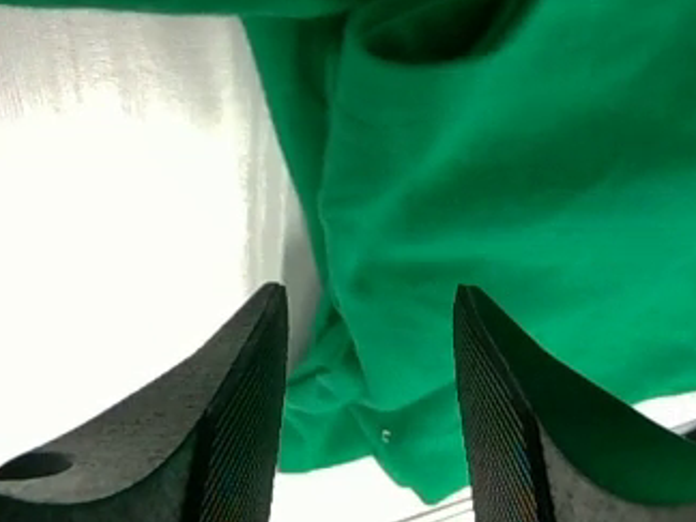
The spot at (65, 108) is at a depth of 14.9 centimeters.
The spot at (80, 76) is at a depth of 14.4 centimeters.
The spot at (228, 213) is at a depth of 18.8 centimeters.
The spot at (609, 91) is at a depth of 15.7 centimeters.
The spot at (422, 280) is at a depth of 17.7 centimeters.
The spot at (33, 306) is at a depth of 19.0 centimeters.
